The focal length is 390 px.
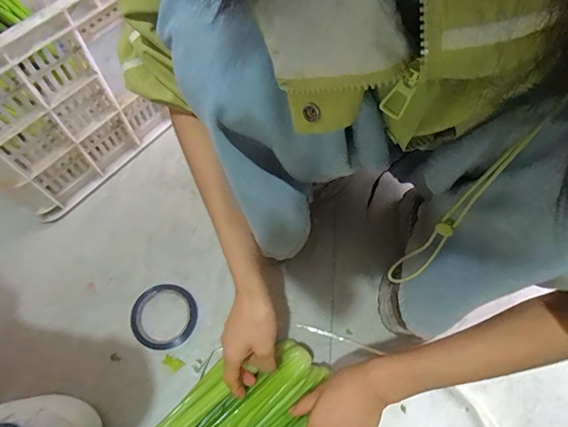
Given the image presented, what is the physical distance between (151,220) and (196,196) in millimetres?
88

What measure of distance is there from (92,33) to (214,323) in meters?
0.445

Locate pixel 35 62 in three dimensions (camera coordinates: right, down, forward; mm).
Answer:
(-304, -184, 475)

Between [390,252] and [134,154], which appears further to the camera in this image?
[134,154]

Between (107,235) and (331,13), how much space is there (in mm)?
589

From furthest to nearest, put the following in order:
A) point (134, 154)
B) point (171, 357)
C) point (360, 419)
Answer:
point (134, 154) → point (171, 357) → point (360, 419)

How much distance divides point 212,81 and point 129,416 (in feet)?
1.676

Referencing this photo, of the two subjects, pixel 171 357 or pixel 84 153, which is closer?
pixel 171 357

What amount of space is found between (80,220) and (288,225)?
1.422 feet

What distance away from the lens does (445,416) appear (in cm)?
54.9

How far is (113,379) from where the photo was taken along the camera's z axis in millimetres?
569

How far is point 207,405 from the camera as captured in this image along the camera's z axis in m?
0.493

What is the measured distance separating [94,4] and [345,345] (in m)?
0.576

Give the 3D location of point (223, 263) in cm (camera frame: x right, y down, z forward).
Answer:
(-10.0, 8.3, 64.8)

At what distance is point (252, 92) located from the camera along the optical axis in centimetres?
24.2

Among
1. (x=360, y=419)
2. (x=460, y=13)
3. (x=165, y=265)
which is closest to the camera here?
(x=460, y=13)

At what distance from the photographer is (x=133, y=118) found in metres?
0.680

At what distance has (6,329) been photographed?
63.4cm

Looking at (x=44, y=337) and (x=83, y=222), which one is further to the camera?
(x=83, y=222)

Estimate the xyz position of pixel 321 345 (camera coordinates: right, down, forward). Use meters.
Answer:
(0.057, 0.200, 0.592)

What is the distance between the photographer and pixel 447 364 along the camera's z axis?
0.387 metres

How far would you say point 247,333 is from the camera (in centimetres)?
43.3

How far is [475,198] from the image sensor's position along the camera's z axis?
0.250 meters
